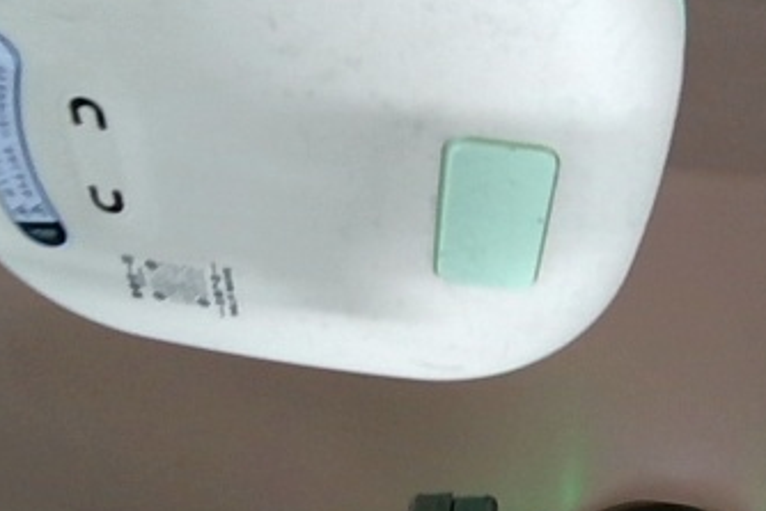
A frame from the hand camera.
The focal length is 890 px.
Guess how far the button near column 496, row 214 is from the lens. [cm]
about 20.5 centimetres
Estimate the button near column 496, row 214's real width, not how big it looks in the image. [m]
about 0.025 metres
